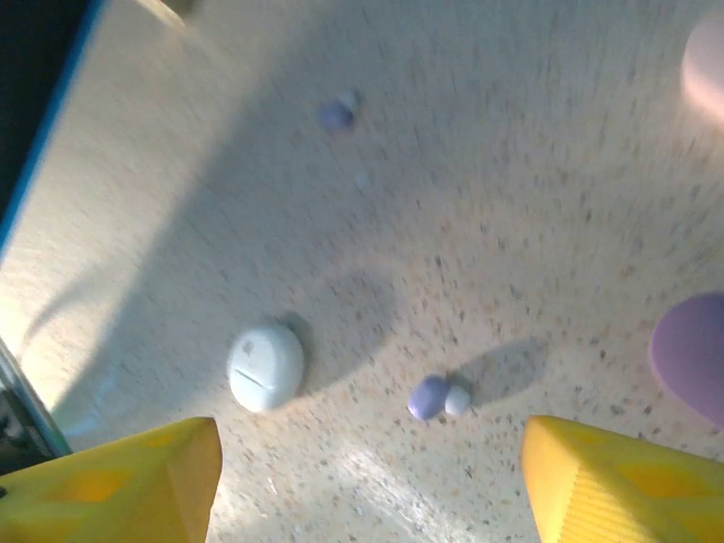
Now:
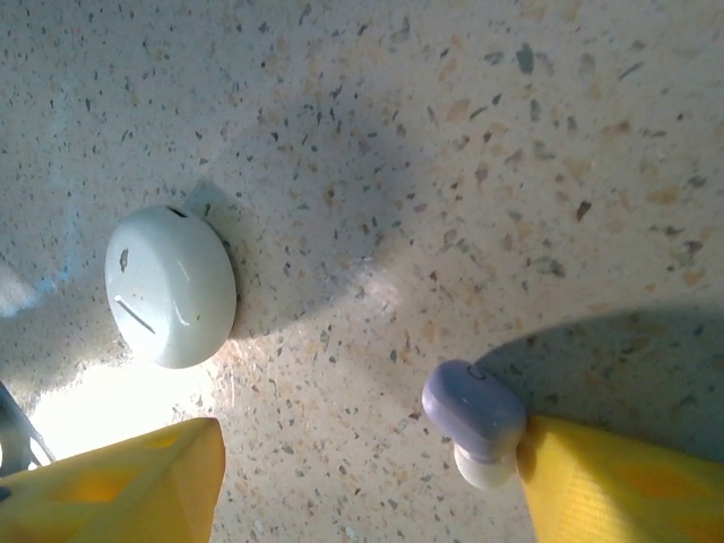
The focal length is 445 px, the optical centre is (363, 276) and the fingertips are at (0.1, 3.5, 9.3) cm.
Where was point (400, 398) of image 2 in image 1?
[389, 414]
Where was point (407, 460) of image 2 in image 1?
[393, 449]
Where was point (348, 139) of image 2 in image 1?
[369, 290]
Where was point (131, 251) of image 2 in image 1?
[255, 342]
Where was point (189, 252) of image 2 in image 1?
[286, 343]
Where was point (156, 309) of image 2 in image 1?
[264, 373]
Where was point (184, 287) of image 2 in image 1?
[281, 362]
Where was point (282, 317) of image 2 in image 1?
[328, 379]
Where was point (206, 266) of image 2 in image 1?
[292, 352]
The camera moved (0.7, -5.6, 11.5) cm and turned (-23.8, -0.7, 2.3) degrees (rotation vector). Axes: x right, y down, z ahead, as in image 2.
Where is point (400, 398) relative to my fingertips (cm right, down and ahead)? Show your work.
In image 1: (389, 414)
Lens distortion: small
Corrected for the turn = (389, 414) rotated by (23.8, 0.7, -2.3) degrees = (395, 224)
Disparity in y = 224 − 398 = -174 px
Pixels from centre = 224 − 276 = -52 px
Depth = (focal length × move down − pixels from centre × move ahead) / disparity = (445 × (-5.6) − (-52) × 11.5) / (-174) = (-2492 − (-598)) / (-174) = -1894 / (-174) = 10.9 cm
Right of the camera = (x − centre x) × depth / focal length = (400 − 363) × 10.9 / 445 = 0.9 cm
Down from the camera = (y − centre y) × depth / focal length = (398 − 276) × 10.9 / 445 = 3.0 cm
From the fingertips = (right, down, depth) − fingertips = (0.9, 3.0, 10.9) − (0.1, 3.5, 9.3) = (0.8, -0.5, 1.6) cm
Between the fingers? no
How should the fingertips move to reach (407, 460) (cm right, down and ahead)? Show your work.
In image 1: (393, 449)
Lens distortion: small
Corrected for the turn = (393, 449) rotated by (23.8, 0.7, -2.3) degrees = (399, 255)
Disparity in y = 255 − 460 = -205 px
Pixels from centre = 255 − 276 = -21 px
Depth = (focal length × move down − pixels from centre × move ahead) / disparity = (445 × (-5.6) − (-21) × 11.5) / (-205) = (-2492 − (-241.5)) / (-205) = -2250.5 / (-205) = 11.0 cm
Right of the camera = (x − centre x) × depth / focal length = (407 − 363) × 11.0 / 445 = 1.1 cm
Down from the camera = (y − centre y) × depth / focal length = (460 − 276) × 11.0 / 445 = 4.5 cm
From the fingertips = (right, down, depth) − fingertips = (1.1, 4.5, 11.0) − (0.1, 3.5, 9.3) = (1.0, 1.0, 1.7) cm
Between the fingers? maybe
